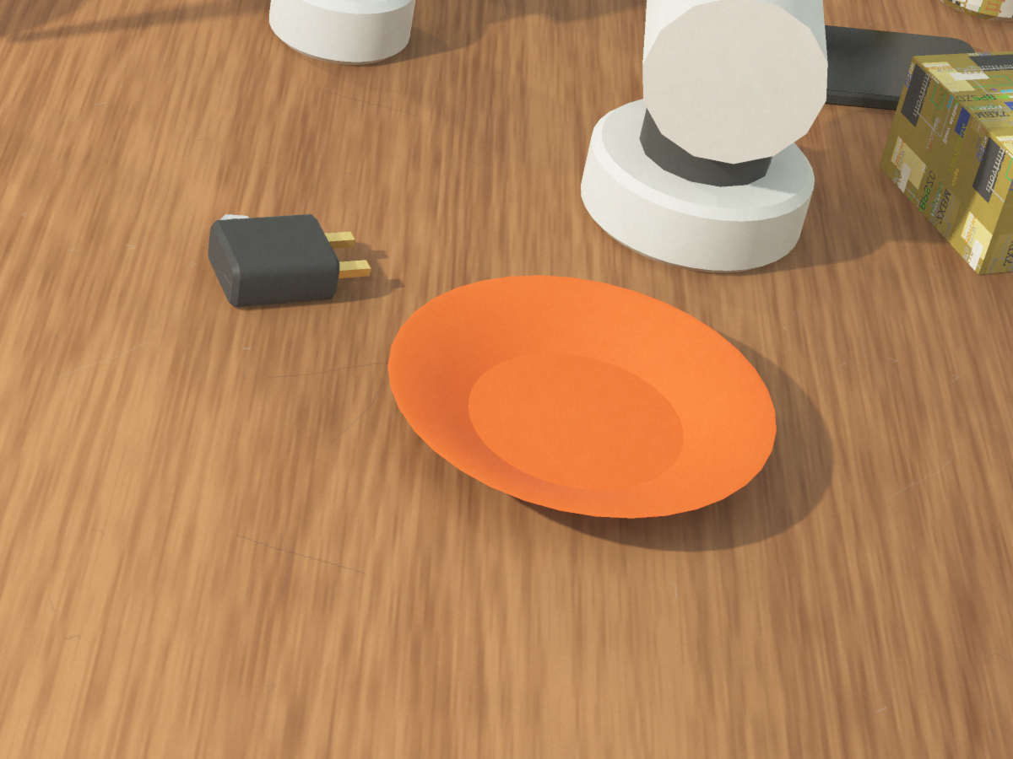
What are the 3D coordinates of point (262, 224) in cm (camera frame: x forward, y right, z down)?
(93.3, -10.4, -6.6)

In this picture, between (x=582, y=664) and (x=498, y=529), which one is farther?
(x=498, y=529)

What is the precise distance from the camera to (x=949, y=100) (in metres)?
1.05

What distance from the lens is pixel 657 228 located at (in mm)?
989

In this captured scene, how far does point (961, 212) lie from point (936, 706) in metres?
0.33

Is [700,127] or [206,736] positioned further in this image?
[700,127]

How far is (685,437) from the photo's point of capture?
89.2 cm

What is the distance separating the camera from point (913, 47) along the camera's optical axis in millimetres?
1205

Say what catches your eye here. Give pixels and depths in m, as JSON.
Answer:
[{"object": "charger", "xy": [279, 260], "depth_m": 0.914}]

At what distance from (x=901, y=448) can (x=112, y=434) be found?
12.83 inches

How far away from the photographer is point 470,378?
35.37 inches

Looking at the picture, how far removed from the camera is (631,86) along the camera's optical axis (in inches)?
44.60

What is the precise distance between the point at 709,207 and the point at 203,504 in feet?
0.95

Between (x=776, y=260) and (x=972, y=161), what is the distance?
0.357 feet

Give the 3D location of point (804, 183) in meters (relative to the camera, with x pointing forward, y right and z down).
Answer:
(1.011, 0.137, -0.091)

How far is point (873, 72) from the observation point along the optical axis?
1.17m

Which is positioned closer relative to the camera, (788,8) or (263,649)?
(263,649)

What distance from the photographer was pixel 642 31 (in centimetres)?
118.4
